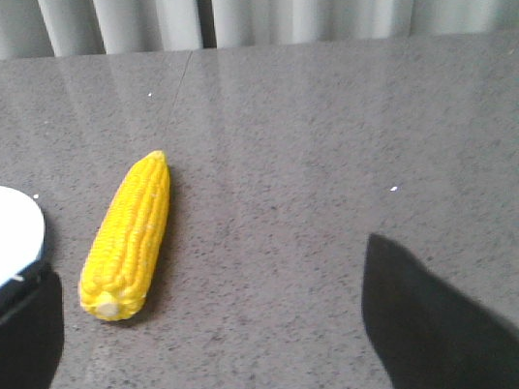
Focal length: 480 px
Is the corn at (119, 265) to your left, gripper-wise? yep
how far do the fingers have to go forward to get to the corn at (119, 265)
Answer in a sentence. Along the tool axis, the corn at (119, 265) sits beyond the tool tip by 178 mm.
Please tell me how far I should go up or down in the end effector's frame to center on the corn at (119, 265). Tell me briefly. The gripper should go 108 mm down.
